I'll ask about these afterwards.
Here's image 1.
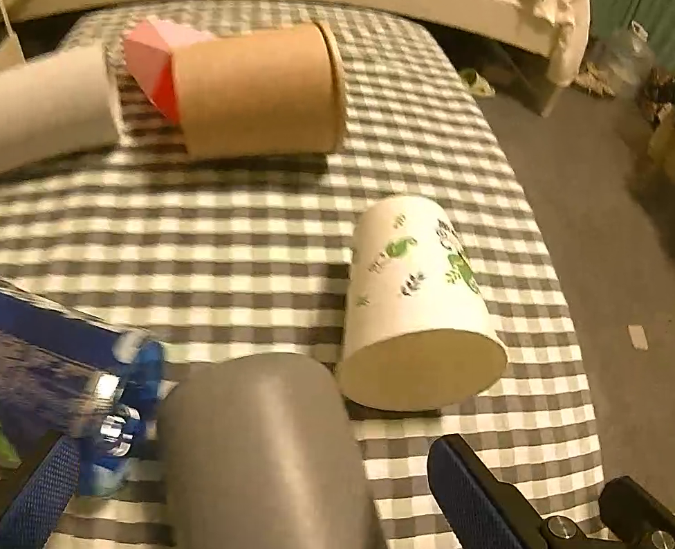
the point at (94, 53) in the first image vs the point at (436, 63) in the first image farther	the point at (436, 63) in the first image
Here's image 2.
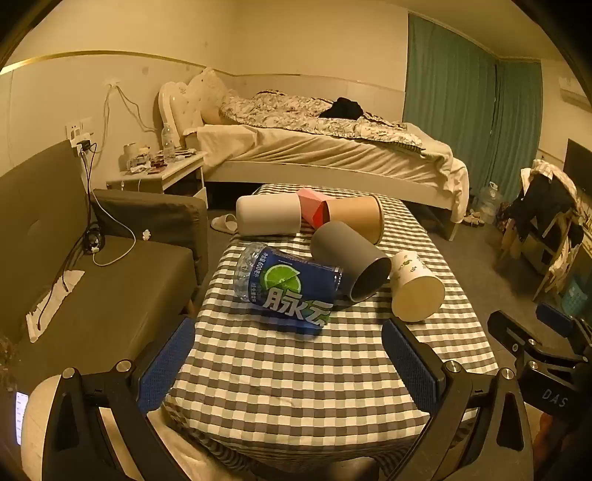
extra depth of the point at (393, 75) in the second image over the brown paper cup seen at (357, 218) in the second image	1558 mm
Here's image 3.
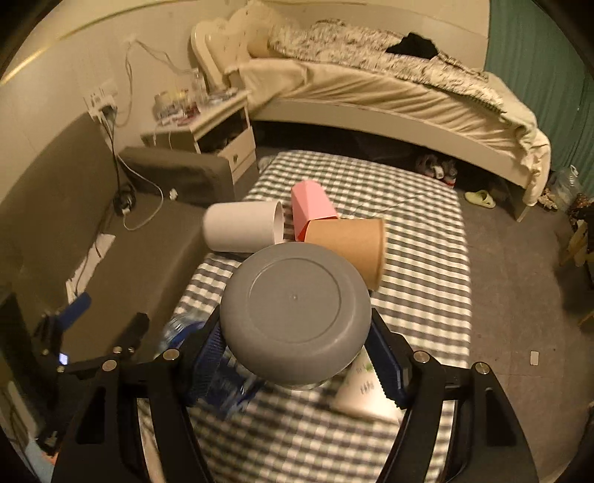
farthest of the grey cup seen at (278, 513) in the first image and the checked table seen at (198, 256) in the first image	the checked table
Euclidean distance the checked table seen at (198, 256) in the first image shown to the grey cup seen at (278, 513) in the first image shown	147 mm
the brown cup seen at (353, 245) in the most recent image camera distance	232 mm
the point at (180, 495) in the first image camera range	112 mm
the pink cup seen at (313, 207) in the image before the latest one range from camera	392 mm
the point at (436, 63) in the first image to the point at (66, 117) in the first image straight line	340 mm
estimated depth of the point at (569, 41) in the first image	1109 mm
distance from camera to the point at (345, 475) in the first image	119 mm
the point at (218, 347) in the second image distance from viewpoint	217 mm
